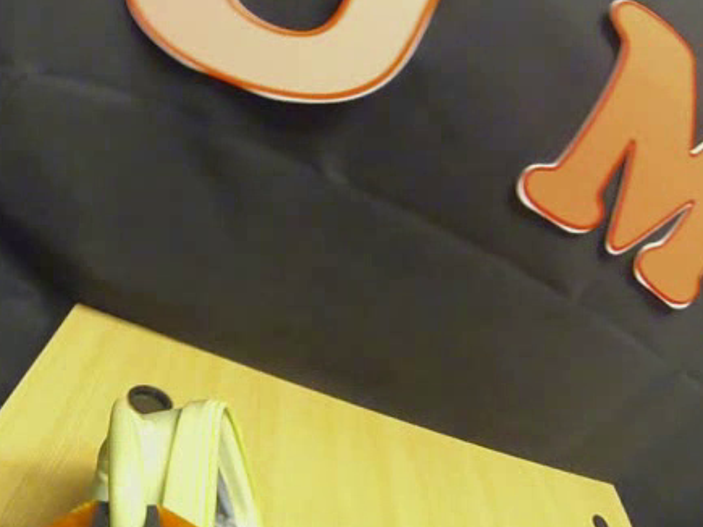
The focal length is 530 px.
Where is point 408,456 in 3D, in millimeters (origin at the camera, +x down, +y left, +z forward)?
(304, -101, 707)

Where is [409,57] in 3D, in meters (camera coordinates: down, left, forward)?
(-0.204, -0.068, 0.435)

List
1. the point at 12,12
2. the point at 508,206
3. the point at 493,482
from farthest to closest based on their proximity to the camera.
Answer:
the point at 493,482 → the point at 508,206 → the point at 12,12

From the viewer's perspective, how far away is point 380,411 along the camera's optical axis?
28.07 inches

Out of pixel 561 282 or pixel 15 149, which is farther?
pixel 561 282

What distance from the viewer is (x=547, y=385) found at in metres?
0.692

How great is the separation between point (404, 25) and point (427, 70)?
0.166ft

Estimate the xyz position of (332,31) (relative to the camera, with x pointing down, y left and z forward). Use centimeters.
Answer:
(-22.6, -0.2, 41.5)

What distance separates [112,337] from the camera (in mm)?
578

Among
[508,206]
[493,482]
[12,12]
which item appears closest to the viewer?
[12,12]

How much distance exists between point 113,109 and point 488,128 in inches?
14.31

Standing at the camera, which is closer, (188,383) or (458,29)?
(458,29)

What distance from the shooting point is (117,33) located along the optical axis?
15.74 inches

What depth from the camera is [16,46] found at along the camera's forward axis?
388mm

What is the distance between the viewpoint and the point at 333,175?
19.85 inches

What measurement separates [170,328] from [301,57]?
39.9 centimetres

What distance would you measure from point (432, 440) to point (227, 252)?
1.552ft

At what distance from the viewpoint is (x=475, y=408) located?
0.709 metres

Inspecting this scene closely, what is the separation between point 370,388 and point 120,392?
12.88 inches

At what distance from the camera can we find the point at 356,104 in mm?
463

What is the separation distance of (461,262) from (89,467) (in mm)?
454

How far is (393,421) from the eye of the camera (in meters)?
0.751

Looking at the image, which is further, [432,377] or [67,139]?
[432,377]
